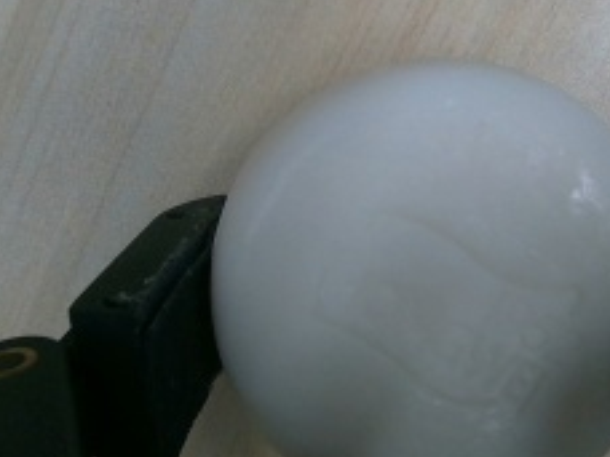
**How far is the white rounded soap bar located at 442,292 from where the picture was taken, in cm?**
7.0 cm

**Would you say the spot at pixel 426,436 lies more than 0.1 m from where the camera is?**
no

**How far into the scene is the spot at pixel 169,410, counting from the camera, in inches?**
3.0 in

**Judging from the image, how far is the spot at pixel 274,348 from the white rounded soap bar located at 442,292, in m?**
0.023 m

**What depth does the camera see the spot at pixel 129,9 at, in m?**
0.105 m

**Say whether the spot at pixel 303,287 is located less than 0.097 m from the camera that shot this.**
yes

